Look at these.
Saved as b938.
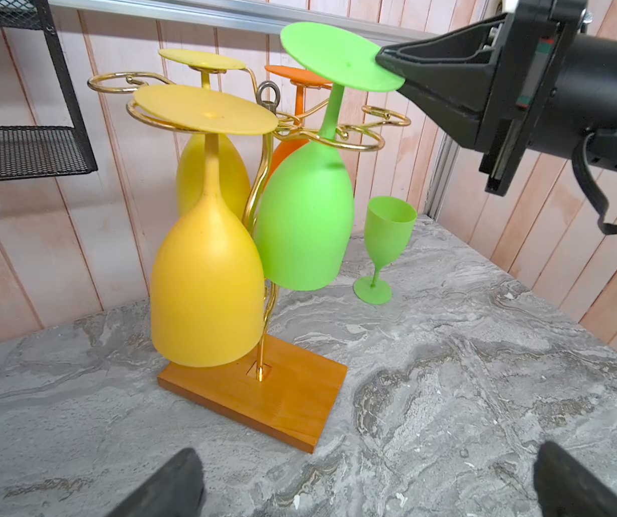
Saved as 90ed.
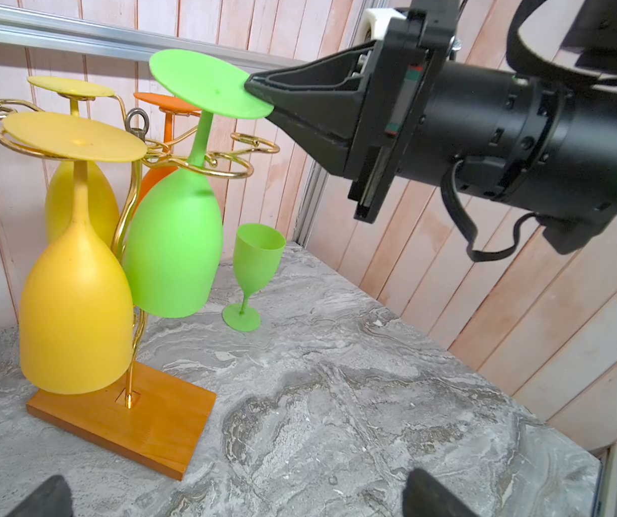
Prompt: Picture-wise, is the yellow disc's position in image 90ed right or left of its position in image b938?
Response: left

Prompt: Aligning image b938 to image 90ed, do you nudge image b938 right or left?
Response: left

